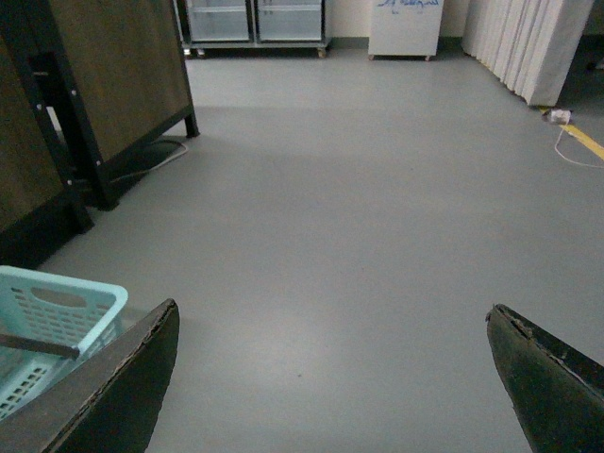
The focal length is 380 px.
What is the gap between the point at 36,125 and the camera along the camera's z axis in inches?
35.48

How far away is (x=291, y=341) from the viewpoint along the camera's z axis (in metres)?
0.752

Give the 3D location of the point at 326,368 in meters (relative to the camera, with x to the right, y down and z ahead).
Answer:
(0.044, 0.256, 0.698)

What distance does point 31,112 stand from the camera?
34.90 inches

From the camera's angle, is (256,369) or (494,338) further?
(256,369)

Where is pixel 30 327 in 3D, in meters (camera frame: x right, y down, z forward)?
(-0.504, 0.180, 0.691)

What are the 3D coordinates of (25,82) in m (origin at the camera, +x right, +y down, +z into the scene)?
(-0.645, -0.346, 0.868)

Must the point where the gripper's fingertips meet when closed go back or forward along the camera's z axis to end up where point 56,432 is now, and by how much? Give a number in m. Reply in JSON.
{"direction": "back", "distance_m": 0.042}

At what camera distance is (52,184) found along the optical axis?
95.0 cm

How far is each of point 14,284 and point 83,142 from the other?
52.2cm

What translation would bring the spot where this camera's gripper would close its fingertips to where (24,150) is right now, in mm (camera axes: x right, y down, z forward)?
(-662, -212, 773)

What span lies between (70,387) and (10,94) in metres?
1.040

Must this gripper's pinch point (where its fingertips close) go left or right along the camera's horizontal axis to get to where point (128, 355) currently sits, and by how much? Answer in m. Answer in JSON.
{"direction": "left", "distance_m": 0.043}

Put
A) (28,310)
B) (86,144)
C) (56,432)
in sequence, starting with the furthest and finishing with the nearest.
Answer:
1. (86,144)
2. (28,310)
3. (56,432)

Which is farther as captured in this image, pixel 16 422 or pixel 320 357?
pixel 320 357

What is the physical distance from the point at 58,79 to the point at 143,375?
114.1 cm

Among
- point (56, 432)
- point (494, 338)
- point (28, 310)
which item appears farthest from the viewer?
point (28, 310)

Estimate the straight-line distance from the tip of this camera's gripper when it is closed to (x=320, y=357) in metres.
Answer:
0.656

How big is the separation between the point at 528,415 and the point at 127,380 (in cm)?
8.7

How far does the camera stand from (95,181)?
1100 millimetres

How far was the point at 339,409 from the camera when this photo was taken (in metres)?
0.631

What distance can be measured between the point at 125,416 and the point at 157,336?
1.7cm

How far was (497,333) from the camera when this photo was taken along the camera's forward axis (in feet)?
0.310

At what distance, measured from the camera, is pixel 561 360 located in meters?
0.075

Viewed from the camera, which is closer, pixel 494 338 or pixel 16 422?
pixel 16 422

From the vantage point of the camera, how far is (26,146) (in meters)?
0.881
